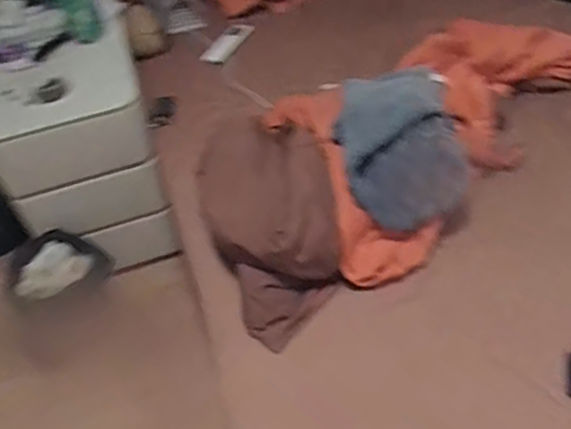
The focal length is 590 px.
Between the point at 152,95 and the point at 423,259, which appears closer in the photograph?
the point at 423,259

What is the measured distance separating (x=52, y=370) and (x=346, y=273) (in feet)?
3.201

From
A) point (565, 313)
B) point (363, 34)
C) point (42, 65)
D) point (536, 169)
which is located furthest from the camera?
point (363, 34)

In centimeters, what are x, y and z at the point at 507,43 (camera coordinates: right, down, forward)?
(52.2, -40.1, 136.9)

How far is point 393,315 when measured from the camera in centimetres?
100.3

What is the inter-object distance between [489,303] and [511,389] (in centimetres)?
14.5

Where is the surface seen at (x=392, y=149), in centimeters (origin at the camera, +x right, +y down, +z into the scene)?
(18.6, -11.3, 102.4)

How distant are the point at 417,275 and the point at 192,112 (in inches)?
28.14

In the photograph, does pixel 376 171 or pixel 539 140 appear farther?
pixel 539 140

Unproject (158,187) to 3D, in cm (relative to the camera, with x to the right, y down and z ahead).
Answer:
(-32.3, -7.0, 152.3)

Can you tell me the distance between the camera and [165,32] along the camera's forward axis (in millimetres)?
1587

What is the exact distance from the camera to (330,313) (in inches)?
39.52

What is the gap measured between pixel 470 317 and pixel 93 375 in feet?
3.395

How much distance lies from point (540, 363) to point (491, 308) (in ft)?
0.375

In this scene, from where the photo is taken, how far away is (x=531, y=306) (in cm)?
97.6

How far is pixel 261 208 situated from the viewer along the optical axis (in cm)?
106.7

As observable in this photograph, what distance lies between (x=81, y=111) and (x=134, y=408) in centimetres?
75.1

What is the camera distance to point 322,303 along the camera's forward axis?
102.6cm

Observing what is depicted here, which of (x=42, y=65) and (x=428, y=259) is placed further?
(x=42, y=65)

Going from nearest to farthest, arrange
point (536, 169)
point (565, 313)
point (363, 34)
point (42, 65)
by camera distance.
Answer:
point (565, 313) < point (536, 169) < point (42, 65) < point (363, 34)

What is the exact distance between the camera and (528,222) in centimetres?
105.6

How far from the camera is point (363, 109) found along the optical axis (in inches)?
41.59

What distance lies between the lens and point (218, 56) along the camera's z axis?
1.522 meters
